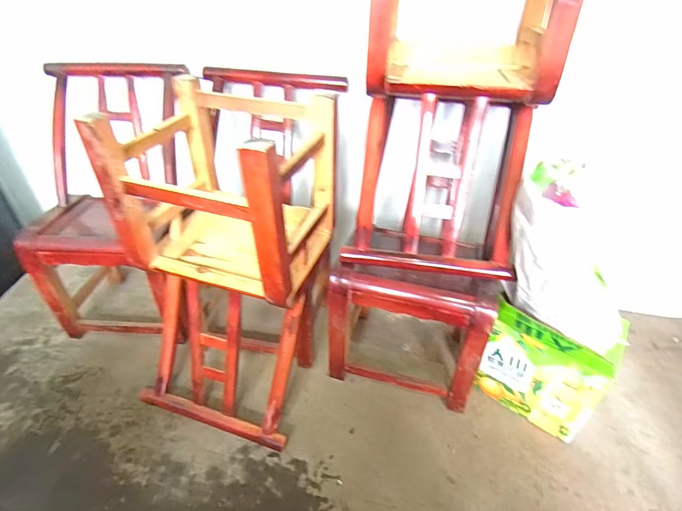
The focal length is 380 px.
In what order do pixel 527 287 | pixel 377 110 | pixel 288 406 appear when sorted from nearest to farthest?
pixel 527 287, pixel 377 110, pixel 288 406

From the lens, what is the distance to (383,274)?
92.3 centimetres

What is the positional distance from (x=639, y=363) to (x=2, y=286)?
2098 millimetres

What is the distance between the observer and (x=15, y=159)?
147.4 cm

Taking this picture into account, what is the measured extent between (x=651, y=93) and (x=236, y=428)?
62.63 inches

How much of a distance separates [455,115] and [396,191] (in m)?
0.305

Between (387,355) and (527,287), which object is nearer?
(527,287)

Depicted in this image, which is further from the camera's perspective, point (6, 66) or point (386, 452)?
point (6, 66)

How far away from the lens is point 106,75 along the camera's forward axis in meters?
1.070

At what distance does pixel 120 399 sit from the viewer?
1.009m

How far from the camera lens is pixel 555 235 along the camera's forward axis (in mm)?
688

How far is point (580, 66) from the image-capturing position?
4.270ft

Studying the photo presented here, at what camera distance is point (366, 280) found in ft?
2.992

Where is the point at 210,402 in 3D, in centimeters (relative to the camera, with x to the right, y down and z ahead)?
(-35.0, 39.2, 102.6)

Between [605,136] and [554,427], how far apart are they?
1.021 meters

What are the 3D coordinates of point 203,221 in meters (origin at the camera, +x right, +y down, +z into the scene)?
(-0.353, -0.087, 0.983)

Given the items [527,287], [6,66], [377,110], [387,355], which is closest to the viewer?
[527,287]

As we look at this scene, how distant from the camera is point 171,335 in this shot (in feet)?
3.203

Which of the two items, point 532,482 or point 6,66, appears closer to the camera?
point 532,482

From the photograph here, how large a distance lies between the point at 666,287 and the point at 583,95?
28.27 inches

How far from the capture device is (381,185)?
4.228 feet

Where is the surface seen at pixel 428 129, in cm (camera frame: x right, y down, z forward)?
(19.0, -27.5, 83.4)

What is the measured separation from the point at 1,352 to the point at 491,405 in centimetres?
143.4
